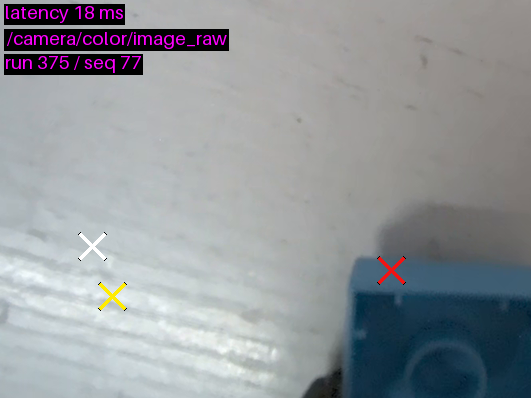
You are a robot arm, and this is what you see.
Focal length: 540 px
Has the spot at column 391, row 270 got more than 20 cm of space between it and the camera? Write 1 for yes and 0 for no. 0
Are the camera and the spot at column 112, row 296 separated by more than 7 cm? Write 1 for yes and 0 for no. 1
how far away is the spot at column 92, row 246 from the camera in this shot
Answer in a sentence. It's roughly 10.7 cm from the lens.
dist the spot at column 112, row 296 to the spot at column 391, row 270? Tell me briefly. Approximately 4.9 cm.
